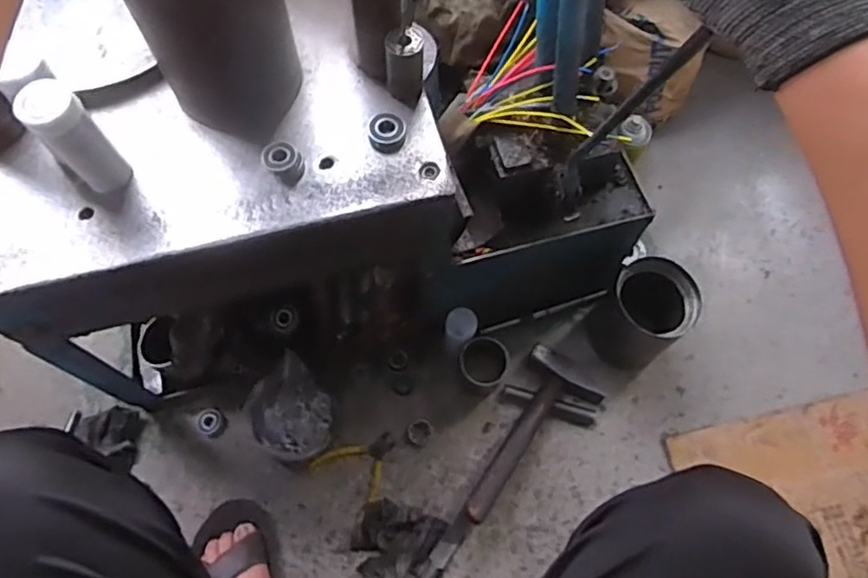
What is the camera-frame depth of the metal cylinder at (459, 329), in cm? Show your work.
Opposite edges: (458, 307), (457, 355)
Physical size across the line of sight ≈ 7.2 cm
Apparent size = √((458 - 457)² + (355 - 307)²) = 48 px
Focal length ≈ 620 px
Distance from the camera = focal length × physical size / apparent size = 620 × 7.2 / 48 = 93.0 cm
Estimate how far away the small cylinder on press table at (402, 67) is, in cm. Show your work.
Opposite edges: (409, 27), (409, 106)
Physical size across the line of sight ≈ 8.1 cm
Apparent size = 106 - 27 = 79 px
Distance from the camera = focal length × physical size / apparent size = 620 × 8.1 / 79 = 63.6 cm
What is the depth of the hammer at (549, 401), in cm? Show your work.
Opposite edges: (577, 365), (469, 522)
Physical size across the line of sight ≈ 27.7 cm
Apparent size = √((577 - 469)² + (522 - 365)²) = 191 px
Distance from the camera = focal length × physical size / apparent size = 620 × 27.7 / 191 = 89.9 cm
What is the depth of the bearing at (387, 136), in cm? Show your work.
Opposite edges: (387, 113), (387, 154)
Physical size across the line of sight ≈ 4.2 cm
Apparent size = 154 - 113 = 41 px
Distance from the camera = focal length × physical size / apparent size = 620 × 4.2 / 41 = 63.5 cm
